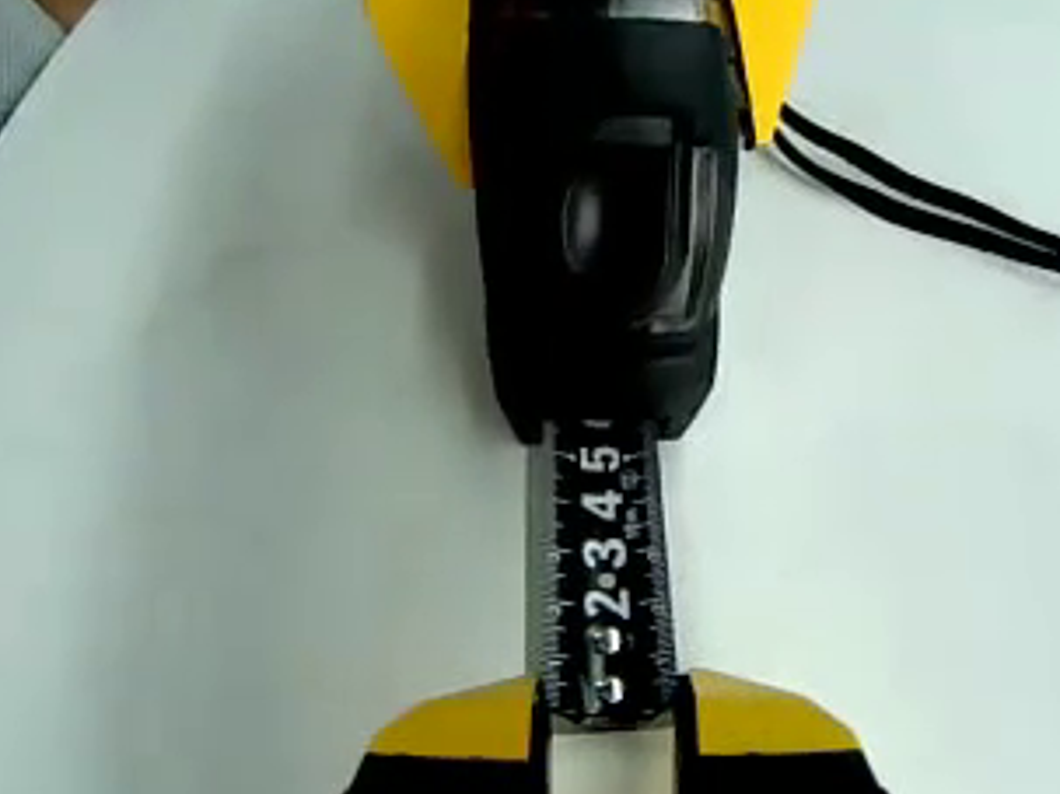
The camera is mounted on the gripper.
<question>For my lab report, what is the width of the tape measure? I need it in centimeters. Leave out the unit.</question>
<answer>2.3</answer>
